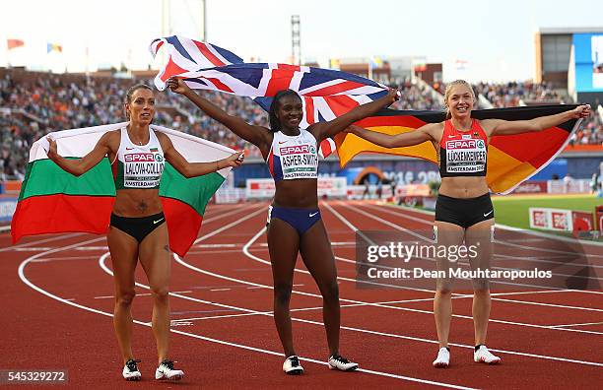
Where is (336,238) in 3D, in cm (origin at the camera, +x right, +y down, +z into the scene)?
(82, 103, 4403)

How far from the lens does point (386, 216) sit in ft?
212

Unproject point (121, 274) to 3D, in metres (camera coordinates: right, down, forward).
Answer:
(-1.28, 0.56, 13.35)

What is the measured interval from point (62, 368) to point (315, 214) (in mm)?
2225

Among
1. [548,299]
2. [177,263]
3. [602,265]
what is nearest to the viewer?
[548,299]

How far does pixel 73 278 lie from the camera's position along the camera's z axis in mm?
29375

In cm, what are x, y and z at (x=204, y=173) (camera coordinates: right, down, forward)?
(-73, -16, 1423)

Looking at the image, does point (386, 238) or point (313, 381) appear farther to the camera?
point (386, 238)

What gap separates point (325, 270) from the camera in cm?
1353

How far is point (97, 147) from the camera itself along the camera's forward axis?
13469 millimetres

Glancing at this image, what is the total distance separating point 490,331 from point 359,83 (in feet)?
8.60

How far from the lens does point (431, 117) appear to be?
16406 mm

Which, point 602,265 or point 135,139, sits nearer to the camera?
point 135,139

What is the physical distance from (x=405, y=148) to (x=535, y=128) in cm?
204

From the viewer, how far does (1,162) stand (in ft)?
260

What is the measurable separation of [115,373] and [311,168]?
2054 millimetres

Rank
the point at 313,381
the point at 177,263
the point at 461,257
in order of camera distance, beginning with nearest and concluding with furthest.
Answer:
the point at 313,381, the point at 461,257, the point at 177,263

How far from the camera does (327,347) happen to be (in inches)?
614

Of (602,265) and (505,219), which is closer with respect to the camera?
(602,265)

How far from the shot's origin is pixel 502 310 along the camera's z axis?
19.4 metres

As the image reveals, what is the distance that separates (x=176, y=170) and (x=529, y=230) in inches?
1069

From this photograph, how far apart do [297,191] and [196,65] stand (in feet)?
10.1

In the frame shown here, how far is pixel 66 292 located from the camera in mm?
25203
